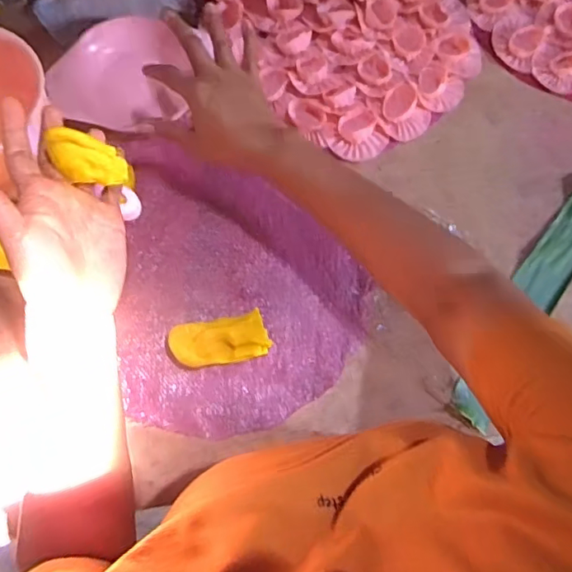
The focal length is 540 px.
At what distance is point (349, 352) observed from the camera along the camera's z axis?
0.574 meters

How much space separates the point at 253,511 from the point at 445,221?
410mm

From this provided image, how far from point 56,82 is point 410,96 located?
40.7 centimetres

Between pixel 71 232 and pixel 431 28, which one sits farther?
pixel 431 28

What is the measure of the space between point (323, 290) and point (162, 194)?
0.208m

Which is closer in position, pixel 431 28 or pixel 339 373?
pixel 339 373

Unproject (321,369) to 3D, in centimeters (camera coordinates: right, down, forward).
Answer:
(3.7, 8.8, 56.9)

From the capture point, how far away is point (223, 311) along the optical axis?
22.73 inches

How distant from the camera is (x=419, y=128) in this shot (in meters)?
0.646

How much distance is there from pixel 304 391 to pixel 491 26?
20.14 inches

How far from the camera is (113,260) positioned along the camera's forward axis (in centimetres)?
39.5

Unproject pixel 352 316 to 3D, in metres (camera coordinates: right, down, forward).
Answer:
(0.072, 0.032, 0.584)

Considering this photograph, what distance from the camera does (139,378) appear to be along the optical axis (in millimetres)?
552

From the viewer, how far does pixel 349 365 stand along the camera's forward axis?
1.877ft

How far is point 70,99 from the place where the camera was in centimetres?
61.3

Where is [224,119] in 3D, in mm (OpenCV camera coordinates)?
(-57, -154, 501)

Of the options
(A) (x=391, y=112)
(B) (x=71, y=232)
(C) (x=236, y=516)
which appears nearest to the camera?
(C) (x=236, y=516)

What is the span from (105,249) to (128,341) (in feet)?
0.626

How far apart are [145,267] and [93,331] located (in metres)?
0.206

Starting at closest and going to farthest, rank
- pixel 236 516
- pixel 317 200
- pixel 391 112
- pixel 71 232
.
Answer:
pixel 236 516 → pixel 71 232 → pixel 317 200 → pixel 391 112

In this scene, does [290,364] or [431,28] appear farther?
[431,28]

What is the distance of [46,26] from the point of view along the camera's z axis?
0.657m

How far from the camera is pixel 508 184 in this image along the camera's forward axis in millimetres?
630
